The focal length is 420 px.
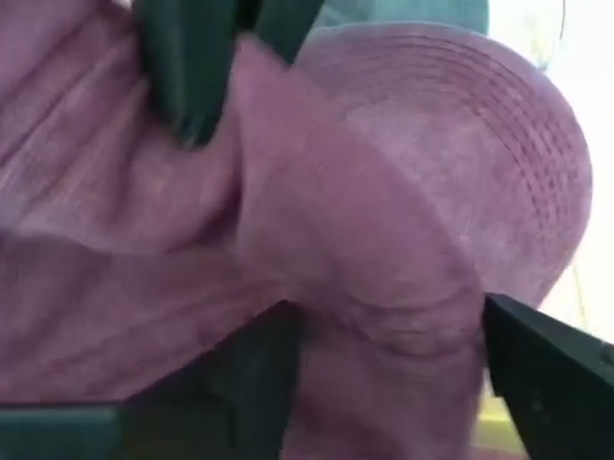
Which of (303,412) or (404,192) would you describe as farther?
(303,412)

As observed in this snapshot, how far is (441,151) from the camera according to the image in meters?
0.107

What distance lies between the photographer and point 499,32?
0.290 m

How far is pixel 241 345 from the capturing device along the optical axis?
0.077 meters

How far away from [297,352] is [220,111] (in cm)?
5.6

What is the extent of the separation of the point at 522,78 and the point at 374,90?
41mm

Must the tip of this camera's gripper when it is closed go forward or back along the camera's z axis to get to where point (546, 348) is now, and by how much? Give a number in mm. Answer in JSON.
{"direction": "back", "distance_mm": 37}

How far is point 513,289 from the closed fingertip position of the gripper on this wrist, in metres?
0.043

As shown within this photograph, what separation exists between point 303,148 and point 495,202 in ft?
0.197

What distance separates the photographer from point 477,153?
0.108m

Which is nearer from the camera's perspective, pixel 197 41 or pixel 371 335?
pixel 197 41

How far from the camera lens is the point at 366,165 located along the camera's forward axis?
88 mm

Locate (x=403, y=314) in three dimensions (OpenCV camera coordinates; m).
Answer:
(0.023, 0.020, 0.095)

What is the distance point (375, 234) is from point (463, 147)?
0.129 ft

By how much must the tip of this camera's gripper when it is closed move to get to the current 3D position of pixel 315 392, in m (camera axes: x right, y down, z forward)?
(-0.019, 0.023, 0.001)

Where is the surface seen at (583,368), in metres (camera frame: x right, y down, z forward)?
(0.044, 0.022, 0.061)

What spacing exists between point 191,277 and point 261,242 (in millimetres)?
20

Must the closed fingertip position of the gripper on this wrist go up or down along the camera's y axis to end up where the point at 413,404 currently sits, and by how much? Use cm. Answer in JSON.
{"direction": "down", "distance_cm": 2.5}

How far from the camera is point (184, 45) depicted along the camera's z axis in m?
0.077

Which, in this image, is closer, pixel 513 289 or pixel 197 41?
pixel 197 41

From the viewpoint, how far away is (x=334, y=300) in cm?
10.0

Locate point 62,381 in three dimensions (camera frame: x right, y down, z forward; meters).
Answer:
(-0.059, 0.037, 0.106)

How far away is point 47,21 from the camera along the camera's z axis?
0.276 feet

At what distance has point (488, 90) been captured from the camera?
0.348ft

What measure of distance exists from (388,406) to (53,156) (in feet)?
0.316
